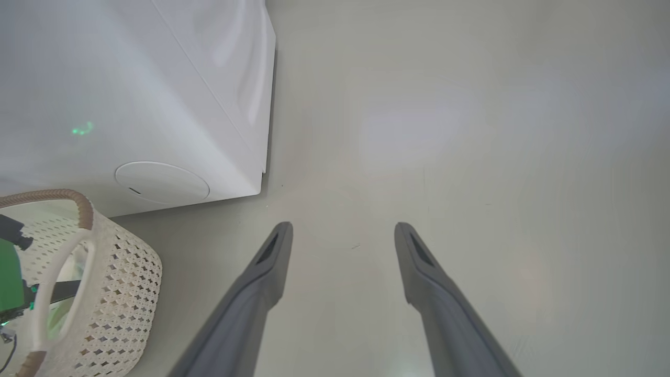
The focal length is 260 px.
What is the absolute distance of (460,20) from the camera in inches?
19.88

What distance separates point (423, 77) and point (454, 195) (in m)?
0.23

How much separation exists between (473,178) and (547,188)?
0.09 metres

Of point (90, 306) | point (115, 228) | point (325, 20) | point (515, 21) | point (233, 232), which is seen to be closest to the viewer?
point (90, 306)

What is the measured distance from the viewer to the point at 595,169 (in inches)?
12.65

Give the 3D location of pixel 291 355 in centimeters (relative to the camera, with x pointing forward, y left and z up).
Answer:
(28.8, 5.0, -19.0)

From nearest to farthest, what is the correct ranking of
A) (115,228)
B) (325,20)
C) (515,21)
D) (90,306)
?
(90,306), (115,228), (515,21), (325,20)

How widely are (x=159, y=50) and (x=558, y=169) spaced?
18.31 inches

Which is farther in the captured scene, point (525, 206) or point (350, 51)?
point (350, 51)

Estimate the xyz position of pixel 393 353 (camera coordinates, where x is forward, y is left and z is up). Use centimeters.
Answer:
(27.1, -6.2, -17.7)

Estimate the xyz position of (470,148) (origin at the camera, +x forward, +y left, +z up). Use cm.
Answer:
(36.7, -19.6, 5.7)

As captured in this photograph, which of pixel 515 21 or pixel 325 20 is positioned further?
pixel 325 20

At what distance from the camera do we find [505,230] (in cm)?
30.8

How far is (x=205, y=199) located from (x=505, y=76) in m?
0.52

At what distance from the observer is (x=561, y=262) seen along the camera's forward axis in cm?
28.1

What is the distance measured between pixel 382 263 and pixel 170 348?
291mm

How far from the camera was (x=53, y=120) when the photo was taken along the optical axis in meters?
0.22

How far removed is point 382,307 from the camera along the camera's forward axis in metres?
0.29

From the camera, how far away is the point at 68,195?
10.79 inches

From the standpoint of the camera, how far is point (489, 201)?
1.078ft

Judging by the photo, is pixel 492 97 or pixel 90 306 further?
pixel 492 97

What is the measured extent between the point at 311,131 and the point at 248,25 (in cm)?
19.4

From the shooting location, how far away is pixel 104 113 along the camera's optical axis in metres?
0.23
